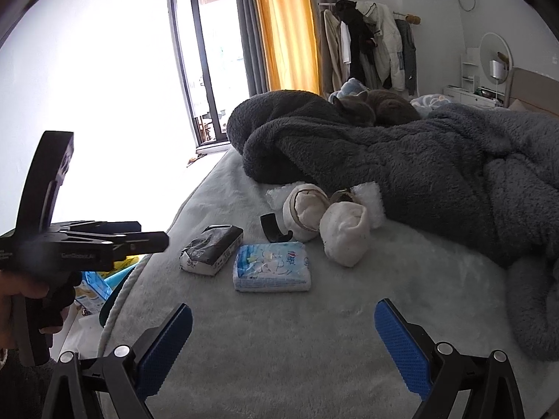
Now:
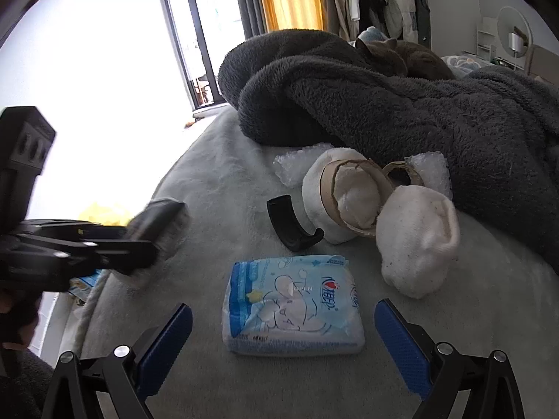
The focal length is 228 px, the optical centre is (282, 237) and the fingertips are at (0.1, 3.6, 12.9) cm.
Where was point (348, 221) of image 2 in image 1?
[306, 224]
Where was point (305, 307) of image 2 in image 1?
[278, 263]
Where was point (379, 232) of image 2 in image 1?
[321, 227]
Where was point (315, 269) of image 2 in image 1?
[285, 247]
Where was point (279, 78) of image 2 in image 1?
[271, 135]
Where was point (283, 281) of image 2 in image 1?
[267, 252]
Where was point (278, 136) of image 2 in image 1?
[269, 174]
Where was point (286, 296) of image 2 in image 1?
[268, 259]
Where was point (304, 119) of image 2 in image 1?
[288, 164]
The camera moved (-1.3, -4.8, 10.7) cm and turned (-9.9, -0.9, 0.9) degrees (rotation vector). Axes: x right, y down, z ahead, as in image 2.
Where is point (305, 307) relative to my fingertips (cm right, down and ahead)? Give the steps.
Same point in image 1: (278, 263)
Lens distortion: small
Without the rotation = (278, 263) rotated by (9.9, 0.9, -0.9) degrees = (282, 224)
Parallax in y = 224 - 307 = -83 px
Pixels from centre = 224 - 237 = -13 px
Depth = (focal length * move down - pixels from centre * move ahead) / parallax = (228 * (-4.8) - (-13) * 10.7) / (-83) = (-1094.4 - (-139.1)) / (-83) = -955.3 / (-83) = 11.5 cm
Right of the camera: about 1.2 cm
Down from the camera: about 3.7 cm
Offset = (right, down, depth) - fingertips = (1.2, 3.7, 11.5) - (0.1, 3.6, 12.9) = (1.1, 0.1, -1.4) cm
Between the fingers? yes
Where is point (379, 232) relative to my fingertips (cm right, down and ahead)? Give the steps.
Same point in image 1: (321, 227)
Lens distortion: too large to triangulate
Depth by eye: about 12.4 cm
Right of the camera: about 5.6 cm
Down from the camera: about -0.3 cm
Offset = (right, down, depth) - fingertips = (5.6, -0.3, 12.4) - (0.1, 3.6, 12.9) = (5.5, -3.9, -0.5) cm
Between the fingers? no
